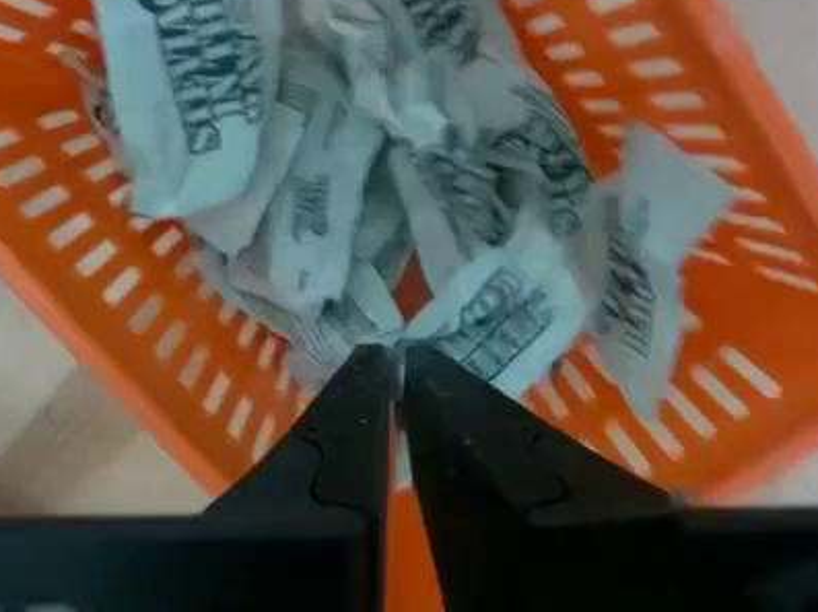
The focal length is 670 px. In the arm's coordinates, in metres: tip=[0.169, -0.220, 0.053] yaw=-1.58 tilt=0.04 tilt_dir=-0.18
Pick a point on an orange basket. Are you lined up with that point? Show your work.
Orange basket: at (804, 353)
Going straight down, the gripper lands at: (375, 294)
Error right in the image ≈ 0.075 m
Error up in the image ≈ -0.002 m
Image right, in the arm's axes = (cos(yaw), sin(yaw)) = (cos(-1.58), sin(-1.58)) = (-0.009, -1.000)
Image up, in the arm's axes = (-sin(yaw), cos(yaw)) = (1.000, -0.009)
Move = error right * image right + error up * image up = 0.075 * (-0.009, -1.000) + (-0.002) * (1.000, -0.009) = (-0.003, -0.075) m
New position = tip + move = (0.169, -0.220) + (-0.003, -0.075) = (0.166, -0.295) m
Length of the move = sqrt((-0.003)^2 + (-0.075)^2) = 0.075 m
Lined up (within 0.02 m)? 0.075 >= 0.02, so no
